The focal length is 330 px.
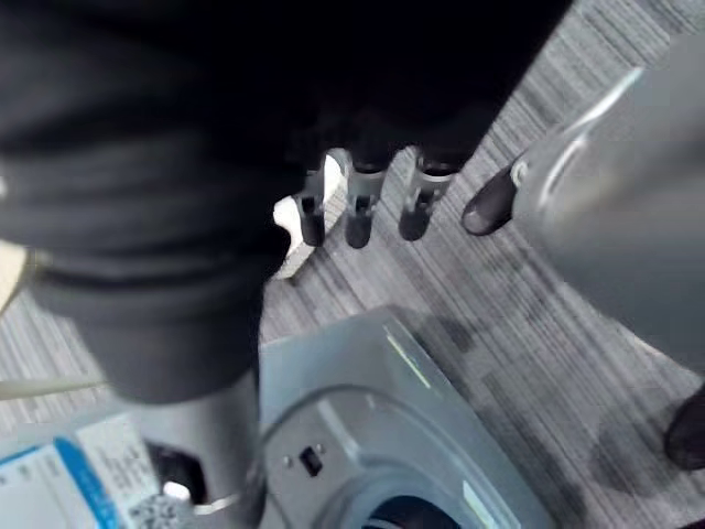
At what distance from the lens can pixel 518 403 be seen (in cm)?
54.0

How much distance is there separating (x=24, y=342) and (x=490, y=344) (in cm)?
132.4

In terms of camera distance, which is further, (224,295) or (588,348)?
(588,348)

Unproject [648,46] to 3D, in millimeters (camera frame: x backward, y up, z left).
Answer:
(-458, 324, -430)

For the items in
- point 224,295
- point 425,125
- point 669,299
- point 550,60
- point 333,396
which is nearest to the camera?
point 224,295

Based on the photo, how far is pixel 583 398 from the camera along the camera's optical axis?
1.667ft

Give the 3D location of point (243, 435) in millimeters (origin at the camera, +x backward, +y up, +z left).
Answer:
(-71, -34, 21)

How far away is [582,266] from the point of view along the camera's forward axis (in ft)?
0.421

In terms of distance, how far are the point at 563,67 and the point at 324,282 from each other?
50.9 cm

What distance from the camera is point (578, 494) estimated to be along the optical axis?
20.41 inches

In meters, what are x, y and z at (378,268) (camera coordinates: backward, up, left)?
(-0.607, 0.015, -0.064)

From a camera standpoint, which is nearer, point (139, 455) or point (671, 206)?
point (671, 206)

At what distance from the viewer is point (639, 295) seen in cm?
10.9

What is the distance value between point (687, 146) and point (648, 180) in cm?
1.2

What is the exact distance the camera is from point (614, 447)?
0.498 m

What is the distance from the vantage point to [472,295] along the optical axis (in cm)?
55.4

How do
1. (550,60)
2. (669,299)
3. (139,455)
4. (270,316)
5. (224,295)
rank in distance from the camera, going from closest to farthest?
(224,295) → (669,299) → (139,455) → (550,60) → (270,316)

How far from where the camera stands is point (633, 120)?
103mm

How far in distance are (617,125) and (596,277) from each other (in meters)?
0.053

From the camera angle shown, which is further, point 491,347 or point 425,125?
point 491,347

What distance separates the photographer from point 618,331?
19.23 inches

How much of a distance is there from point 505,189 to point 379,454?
1.367 feet
